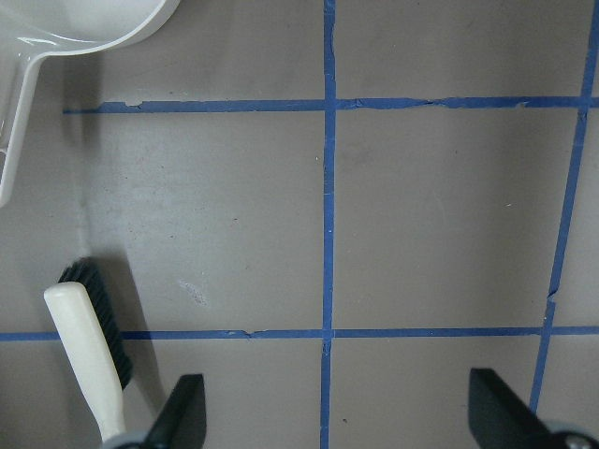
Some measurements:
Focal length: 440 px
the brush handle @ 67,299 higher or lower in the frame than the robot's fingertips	higher
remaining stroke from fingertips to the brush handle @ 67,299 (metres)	0.233
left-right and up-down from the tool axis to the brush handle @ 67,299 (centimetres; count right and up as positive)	(-22.6, -3.7)
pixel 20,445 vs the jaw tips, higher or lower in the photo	lower
